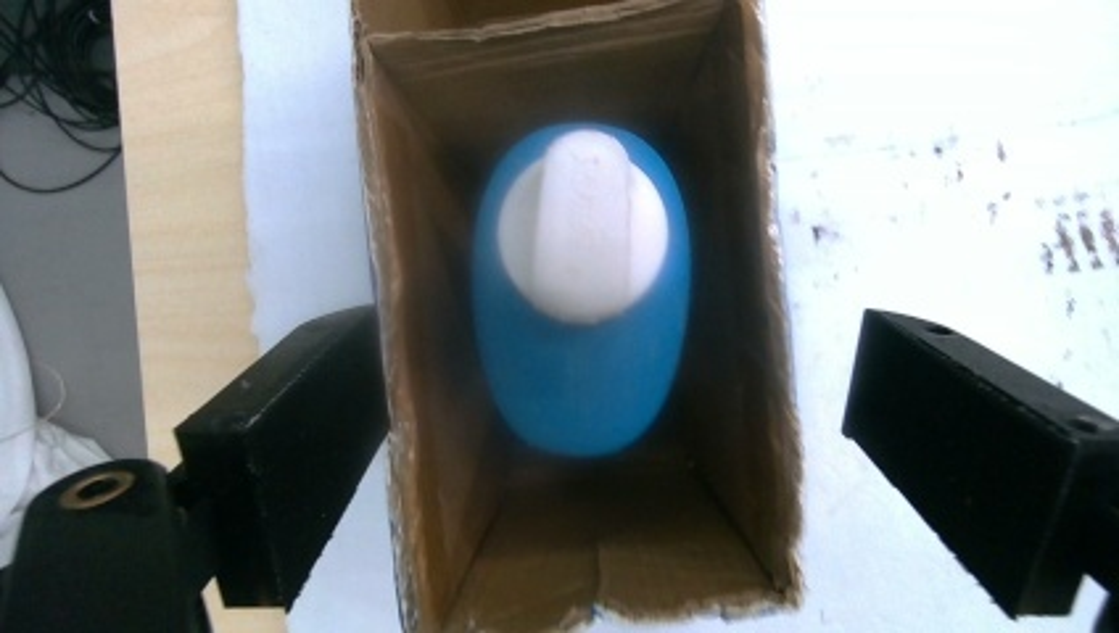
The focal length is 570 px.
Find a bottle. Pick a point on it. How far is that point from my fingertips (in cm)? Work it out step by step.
Where the fingertips would meet: pixel (611, 349), depth ≈ 11.2 cm
Bottle: pixel (581, 288), depth ≈ 10.4 cm
Forward = object depth - fingertip depth = 10.4 - 11.2 = -0.8 cm
Right of the fingertips ≈ -0.6 cm
Down from the fingertips ≈ -1.2 cm
Distance = sqrt(forward^2 + right^2 + down^2) = sqrt((-0.8)^2 + (-0.6)^2 + (-1.2)^2) = 1.6 cm
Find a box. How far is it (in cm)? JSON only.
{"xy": [756, 328], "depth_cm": 14.2}
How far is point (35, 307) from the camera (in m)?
0.95
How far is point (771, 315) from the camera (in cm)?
13.3
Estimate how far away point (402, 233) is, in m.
0.15
